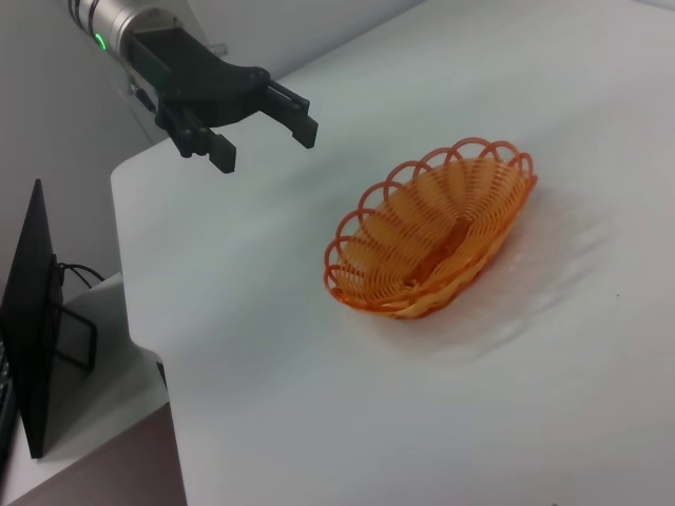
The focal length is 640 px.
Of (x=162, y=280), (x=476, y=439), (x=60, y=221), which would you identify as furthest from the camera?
(x=60, y=221)

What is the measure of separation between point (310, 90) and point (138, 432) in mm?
473

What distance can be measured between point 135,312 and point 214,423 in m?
0.18

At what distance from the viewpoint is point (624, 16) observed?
0.65m

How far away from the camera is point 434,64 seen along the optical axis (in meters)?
0.73

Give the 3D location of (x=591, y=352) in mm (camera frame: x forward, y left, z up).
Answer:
(401, -154, -61)

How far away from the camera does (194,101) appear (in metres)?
0.46

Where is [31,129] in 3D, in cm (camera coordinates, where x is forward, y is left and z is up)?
(137.3, 66.7, 26.7)

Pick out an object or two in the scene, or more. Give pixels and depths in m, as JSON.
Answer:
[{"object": "black flat stand", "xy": [36, 338], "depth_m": 0.834}]

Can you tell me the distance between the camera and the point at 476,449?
38.3 cm

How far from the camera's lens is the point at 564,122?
0.57 m

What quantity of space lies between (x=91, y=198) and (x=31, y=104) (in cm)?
24.3

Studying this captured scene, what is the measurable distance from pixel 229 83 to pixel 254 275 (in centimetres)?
17.9

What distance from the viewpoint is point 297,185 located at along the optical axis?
0.66 metres

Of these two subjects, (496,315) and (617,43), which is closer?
(496,315)

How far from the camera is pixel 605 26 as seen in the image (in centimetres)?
65.6

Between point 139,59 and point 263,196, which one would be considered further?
point 263,196

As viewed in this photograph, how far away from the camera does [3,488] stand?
775 millimetres
